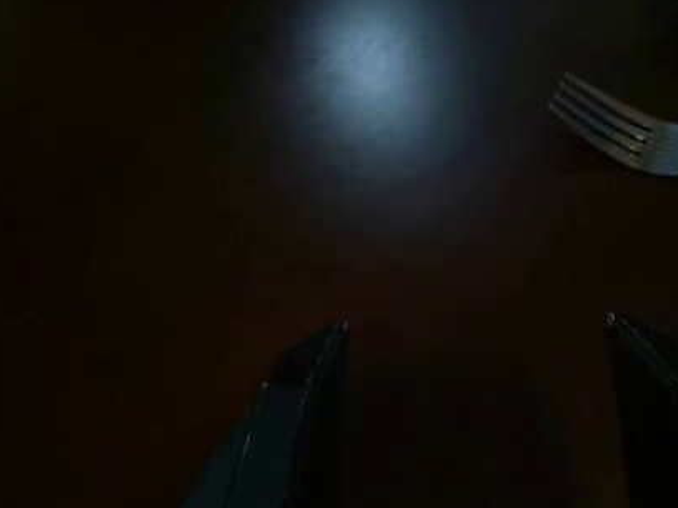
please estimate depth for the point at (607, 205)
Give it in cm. approximately 20.7 cm
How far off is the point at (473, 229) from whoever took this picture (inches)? approximately 8.6 in
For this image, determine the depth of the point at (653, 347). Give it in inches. approximately 3.6 in
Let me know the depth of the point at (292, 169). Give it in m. approximately 0.258 m
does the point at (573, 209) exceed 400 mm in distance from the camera no
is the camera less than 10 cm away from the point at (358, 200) no
